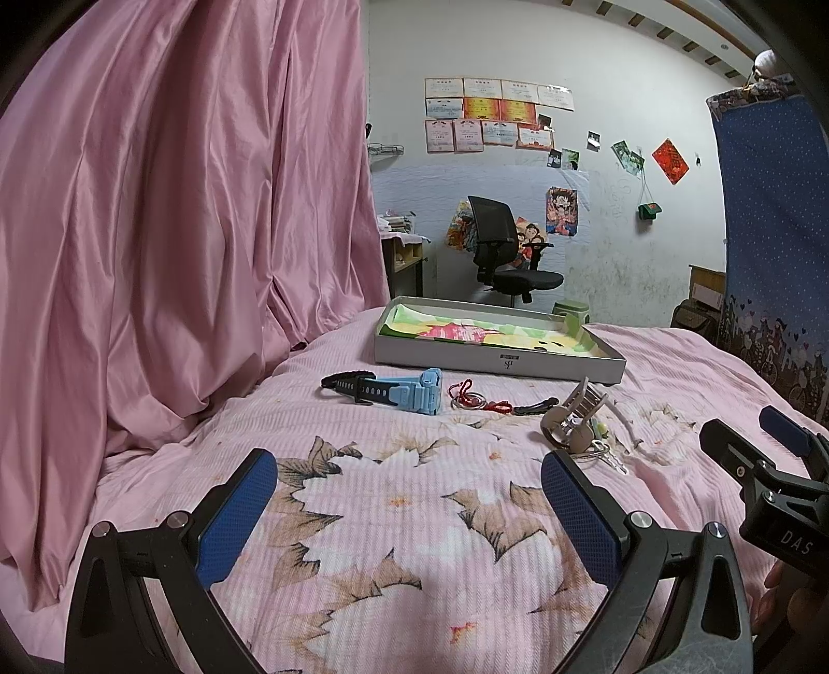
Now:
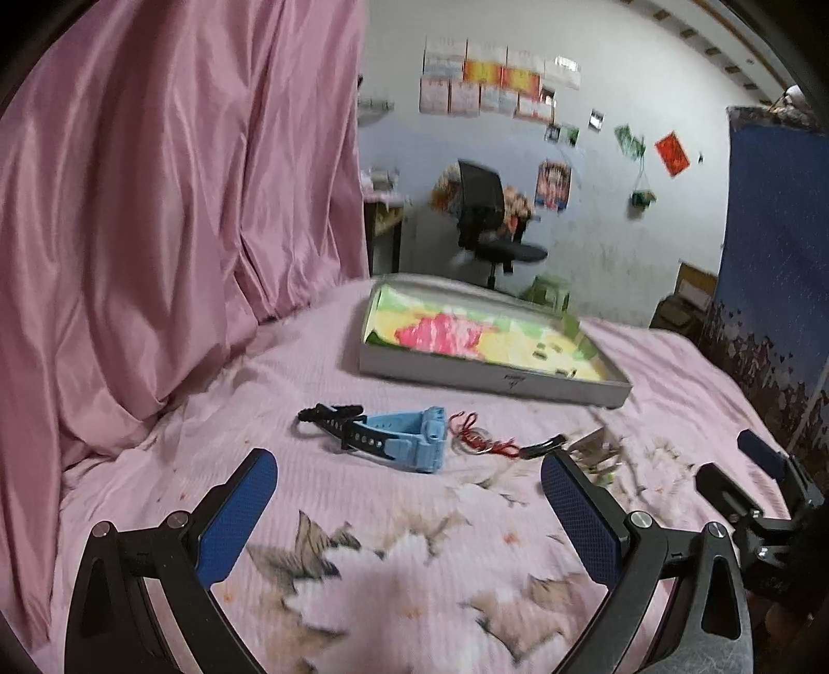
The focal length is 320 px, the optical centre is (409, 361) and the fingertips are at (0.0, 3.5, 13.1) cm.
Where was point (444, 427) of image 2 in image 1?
[437, 377]
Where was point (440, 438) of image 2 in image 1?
[433, 384]
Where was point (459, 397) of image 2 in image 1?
[461, 376]
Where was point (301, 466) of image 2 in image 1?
[320, 409]
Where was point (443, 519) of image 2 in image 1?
[434, 441]
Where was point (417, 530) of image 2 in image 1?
[411, 447]
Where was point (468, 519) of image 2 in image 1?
[456, 441]
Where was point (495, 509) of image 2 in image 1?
[482, 439]
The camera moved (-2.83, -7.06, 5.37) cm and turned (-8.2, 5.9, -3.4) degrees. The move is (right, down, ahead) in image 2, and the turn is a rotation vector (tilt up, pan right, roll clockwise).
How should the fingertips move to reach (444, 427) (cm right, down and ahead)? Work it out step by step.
Match in image 1: (437, 377)
Lens distortion: small
With the camera's turn undone = (437, 377) rotated by (8.2, -5.9, 3.4) degrees = (404, 332)
Shift in y = 332 - 427 = -95 px
Pixels from centre = 332 - 361 = -29 px
Depth = (focal length * move down - pixels from centre * move ahead) / shift = (320 * (-7.06) - (-29) * 5.37) / (-95) = (-2259.2 - (-155.73)) / (-95) = -2103.47 / (-95) = 22.1 cm
Right of the camera: about 2.5 cm
Down from the camera: about 4.7 cm
Offset = (right, down, depth) - fingertips = (2.5, 4.7, 22.1) - (0.0, 3.5, 13.1) = (2.5, 1.2, 9.0) cm
Between the fingers? no
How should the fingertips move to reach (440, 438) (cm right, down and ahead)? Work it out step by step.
Match in image 1: (433, 384)
Lens distortion: small
With the camera's turn undone = (433, 384) rotated by (8.2, -5.9, 3.4) degrees = (400, 339)
Shift in y = 339 - 438 = -99 px
Pixels from centre = 339 - 361 = -22 px
Depth = (focal length * move down - pixels from centre * move ahead) / shift = (320 * (-7.06) - (-22) * 5.37) / (-99) = (-2259.2 - (-118.14)) / (-99) = -2141.06 / (-99) = 21.6 cm
Right of the camera: about 2.2 cm
Down from the camera: about 5.4 cm
Offset = (right, down, depth) - fingertips = (2.2, 5.4, 21.6) - (0.0, 3.5, 13.1) = (2.2, 1.9, 8.5) cm
Between the fingers? no
